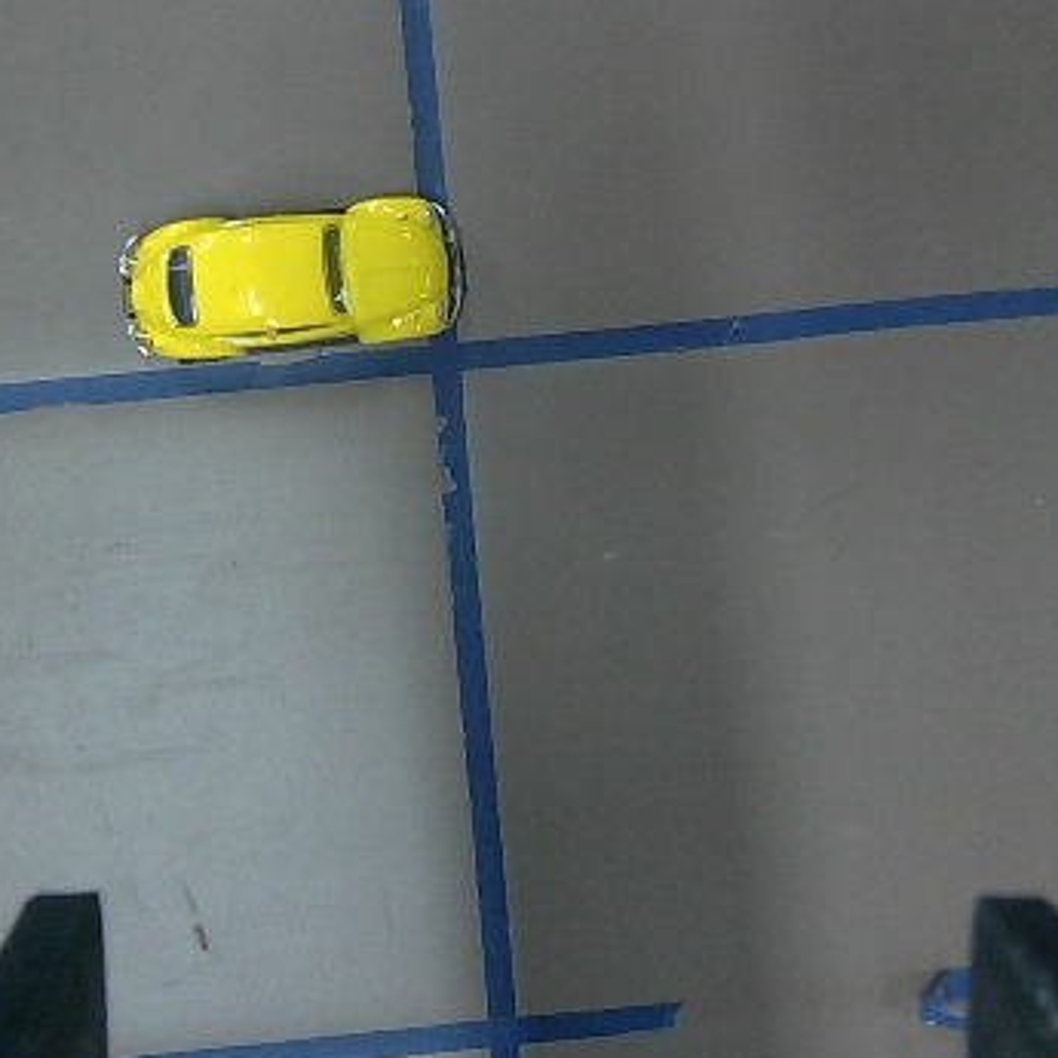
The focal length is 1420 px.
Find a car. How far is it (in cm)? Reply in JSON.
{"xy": [363, 274], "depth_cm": 46.1}
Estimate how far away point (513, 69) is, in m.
0.492
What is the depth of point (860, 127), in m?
0.495
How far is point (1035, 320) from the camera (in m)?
0.499
